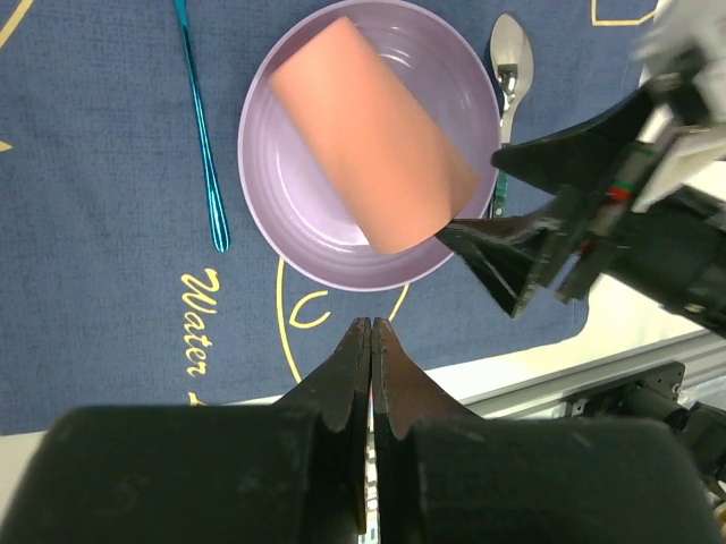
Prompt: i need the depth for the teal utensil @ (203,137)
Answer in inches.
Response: In camera coordinates, the teal utensil @ (203,137) has a depth of 11.2 inches.

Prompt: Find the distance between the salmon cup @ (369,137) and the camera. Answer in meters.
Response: In this image, the depth of the salmon cup @ (369,137) is roughly 0.257 meters.

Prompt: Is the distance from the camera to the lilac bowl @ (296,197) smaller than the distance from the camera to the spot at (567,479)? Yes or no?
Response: no

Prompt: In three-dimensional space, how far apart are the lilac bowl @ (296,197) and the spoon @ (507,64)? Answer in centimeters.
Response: A straight line from the lilac bowl @ (296,197) to the spoon @ (507,64) would be 19.7 centimeters long.

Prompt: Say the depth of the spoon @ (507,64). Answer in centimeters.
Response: From where the picture was taken, the spoon @ (507,64) is about 34.6 centimeters away.

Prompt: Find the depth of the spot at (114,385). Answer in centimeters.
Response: The depth of the spot at (114,385) is 31.6 centimeters.

